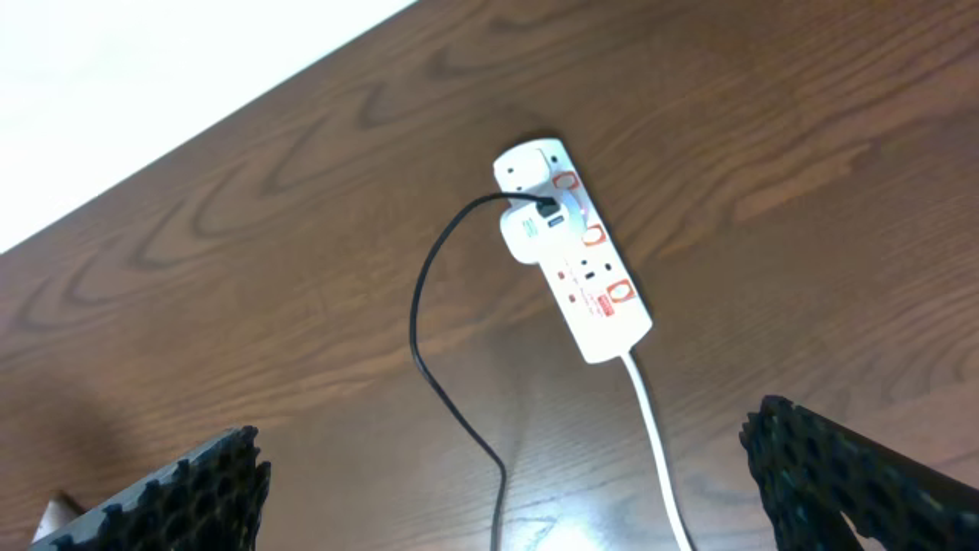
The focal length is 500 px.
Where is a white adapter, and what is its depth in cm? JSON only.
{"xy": [559, 238], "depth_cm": 41.1}
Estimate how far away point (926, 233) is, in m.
0.393
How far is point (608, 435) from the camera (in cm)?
44.1
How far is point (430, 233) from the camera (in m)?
0.499
